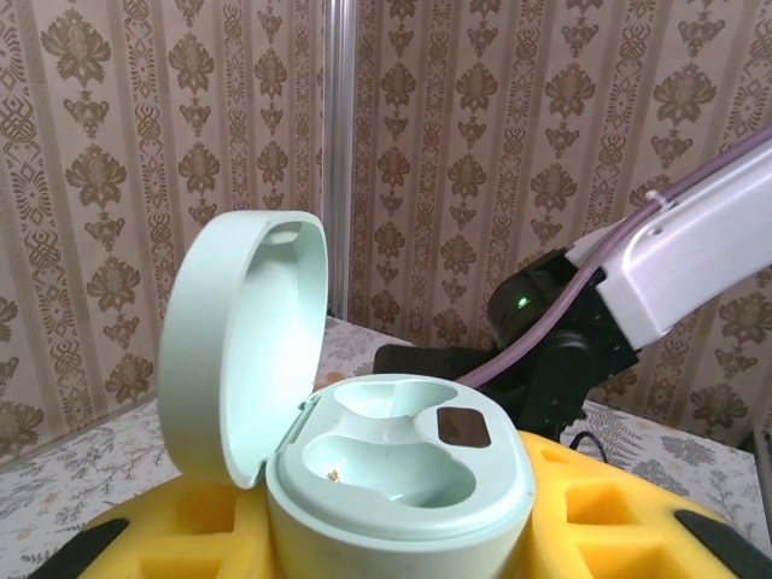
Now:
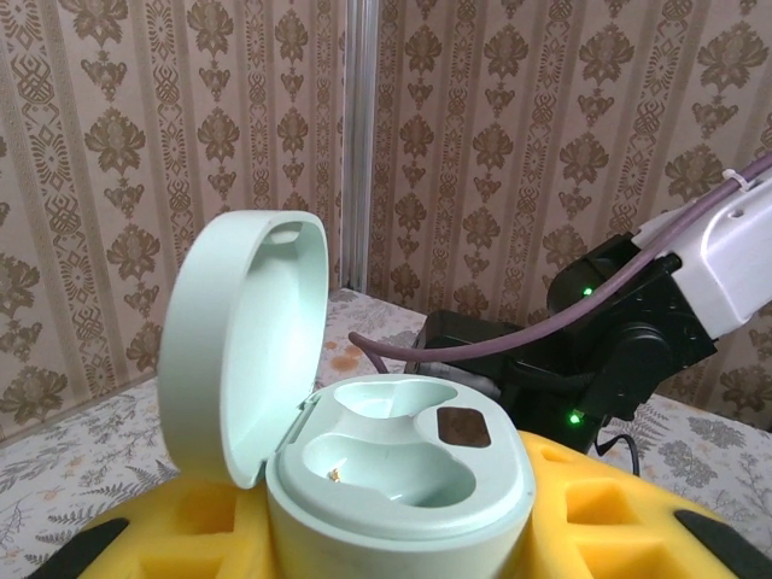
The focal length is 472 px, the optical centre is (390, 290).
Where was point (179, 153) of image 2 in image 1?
[160, 187]
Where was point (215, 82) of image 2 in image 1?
[196, 118]
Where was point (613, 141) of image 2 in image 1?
[580, 171]
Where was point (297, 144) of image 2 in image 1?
[277, 175]
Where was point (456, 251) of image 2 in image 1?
[434, 277]
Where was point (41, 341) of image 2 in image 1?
[18, 376]
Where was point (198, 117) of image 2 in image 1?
[179, 152]
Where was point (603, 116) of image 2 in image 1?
[570, 148]
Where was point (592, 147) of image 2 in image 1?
[561, 177]
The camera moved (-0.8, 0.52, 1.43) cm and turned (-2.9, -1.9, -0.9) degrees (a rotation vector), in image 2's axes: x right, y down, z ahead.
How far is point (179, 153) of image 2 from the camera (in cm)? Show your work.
Match in image 1: (160, 187)
Lens distortion: small
Without the rotation = (160, 187) rotated by (2.9, 1.9, 0.9) degrees = (178, 160)
Shift in y = 160 - 153 = 7 px, too small to triangulate
Depth by eye ≈ 60.8 cm
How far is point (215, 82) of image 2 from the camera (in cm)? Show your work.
Match in image 1: (196, 118)
Lens distortion: small
Without the rotation = (196, 118) rotated by (2.9, 1.9, 0.9) degrees = (213, 90)
Shift in y = 90 - 82 = 8 px, too small to triangulate
Depth by eye ≈ 62.2 cm
